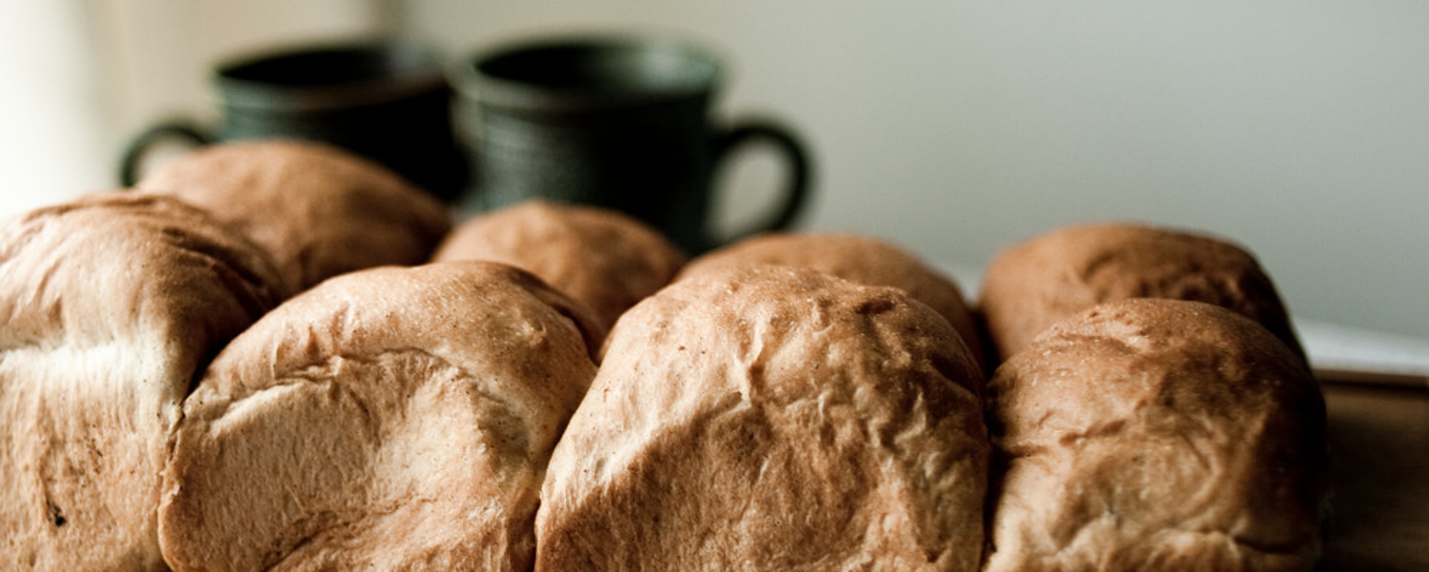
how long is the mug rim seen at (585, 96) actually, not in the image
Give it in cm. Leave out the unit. 8.7
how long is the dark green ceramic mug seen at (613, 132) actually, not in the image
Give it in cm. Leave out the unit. 11.7
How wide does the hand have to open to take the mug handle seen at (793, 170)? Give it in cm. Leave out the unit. 3.1
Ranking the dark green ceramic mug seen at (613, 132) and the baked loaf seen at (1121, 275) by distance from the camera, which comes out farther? dark green ceramic mug
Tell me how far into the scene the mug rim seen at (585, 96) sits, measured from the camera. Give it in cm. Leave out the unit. 50.4
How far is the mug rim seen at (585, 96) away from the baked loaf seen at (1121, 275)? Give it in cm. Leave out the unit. 19.4
